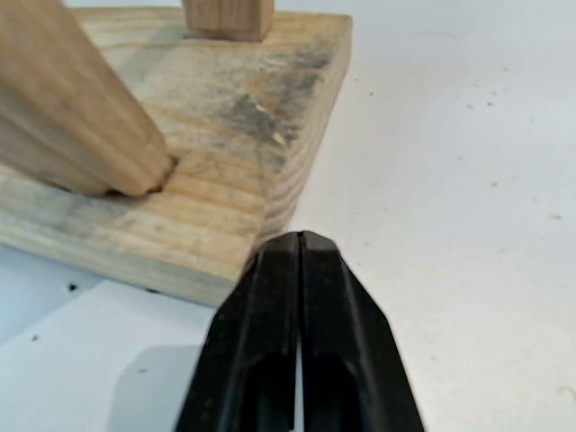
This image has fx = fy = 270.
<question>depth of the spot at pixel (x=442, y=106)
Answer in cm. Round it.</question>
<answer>14</answer>
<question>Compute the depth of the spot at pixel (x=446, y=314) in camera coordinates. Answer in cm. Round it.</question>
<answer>9</answer>
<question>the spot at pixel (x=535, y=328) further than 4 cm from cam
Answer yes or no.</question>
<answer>Yes.</answer>
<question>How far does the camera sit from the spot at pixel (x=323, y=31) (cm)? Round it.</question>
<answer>14</answer>
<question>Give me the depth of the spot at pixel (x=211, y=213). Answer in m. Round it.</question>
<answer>0.09</answer>
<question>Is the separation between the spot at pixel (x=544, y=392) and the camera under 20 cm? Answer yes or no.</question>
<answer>Yes.</answer>
